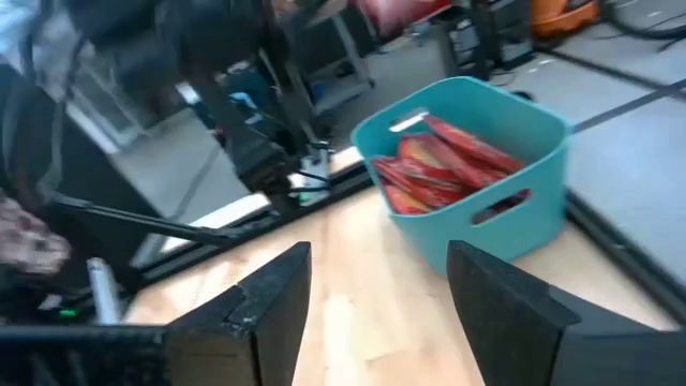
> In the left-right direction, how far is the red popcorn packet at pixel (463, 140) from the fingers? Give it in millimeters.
right: 119
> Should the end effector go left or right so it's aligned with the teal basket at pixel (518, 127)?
right
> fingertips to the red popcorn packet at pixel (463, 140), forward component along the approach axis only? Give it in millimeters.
282
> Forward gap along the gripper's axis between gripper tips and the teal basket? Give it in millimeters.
300
